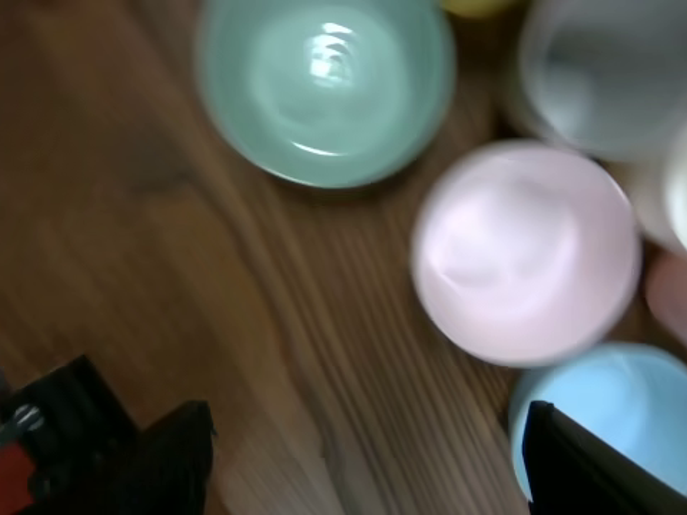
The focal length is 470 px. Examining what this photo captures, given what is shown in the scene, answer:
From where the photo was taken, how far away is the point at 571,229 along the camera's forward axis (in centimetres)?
24.8

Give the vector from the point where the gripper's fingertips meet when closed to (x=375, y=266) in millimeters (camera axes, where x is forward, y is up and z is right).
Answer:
(198, 28, 16)

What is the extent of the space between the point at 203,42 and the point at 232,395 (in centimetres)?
22.1

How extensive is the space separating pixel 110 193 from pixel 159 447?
255mm

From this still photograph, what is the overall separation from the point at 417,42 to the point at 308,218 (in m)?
0.12

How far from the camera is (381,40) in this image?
0.879ft

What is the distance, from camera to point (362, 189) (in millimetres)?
285

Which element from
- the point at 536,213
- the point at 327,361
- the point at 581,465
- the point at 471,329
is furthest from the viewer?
the point at 327,361

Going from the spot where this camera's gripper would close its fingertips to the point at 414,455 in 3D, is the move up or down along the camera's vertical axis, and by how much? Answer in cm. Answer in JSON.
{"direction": "down", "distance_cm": 10.3}

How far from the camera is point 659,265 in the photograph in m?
0.28

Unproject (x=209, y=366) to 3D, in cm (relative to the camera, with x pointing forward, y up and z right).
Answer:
(31.1, -7.2, -8.7)

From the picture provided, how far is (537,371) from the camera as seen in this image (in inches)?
11.81

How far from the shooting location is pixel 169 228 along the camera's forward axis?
29.5 cm

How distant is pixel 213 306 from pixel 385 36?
0.20m

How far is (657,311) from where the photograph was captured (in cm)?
27.4

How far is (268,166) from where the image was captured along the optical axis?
27.4cm

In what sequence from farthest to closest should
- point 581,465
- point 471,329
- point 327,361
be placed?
1. point 327,361
2. point 471,329
3. point 581,465

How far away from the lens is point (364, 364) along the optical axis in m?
0.30

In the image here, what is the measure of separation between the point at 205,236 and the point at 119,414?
0.13 meters

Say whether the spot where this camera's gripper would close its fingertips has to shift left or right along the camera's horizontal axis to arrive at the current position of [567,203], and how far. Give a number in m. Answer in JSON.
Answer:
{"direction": "right", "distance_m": 0.117}

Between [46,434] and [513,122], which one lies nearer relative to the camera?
[513,122]

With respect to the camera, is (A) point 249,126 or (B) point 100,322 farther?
(B) point 100,322

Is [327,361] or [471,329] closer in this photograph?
[471,329]

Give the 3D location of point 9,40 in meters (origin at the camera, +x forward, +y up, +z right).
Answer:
(0.280, 0.126, -0.193)

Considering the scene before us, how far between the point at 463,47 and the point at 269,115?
12.1 cm

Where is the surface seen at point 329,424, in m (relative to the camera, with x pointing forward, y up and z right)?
(0.315, -0.113, -0.009)

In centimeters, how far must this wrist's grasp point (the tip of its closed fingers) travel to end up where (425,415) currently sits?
23.3
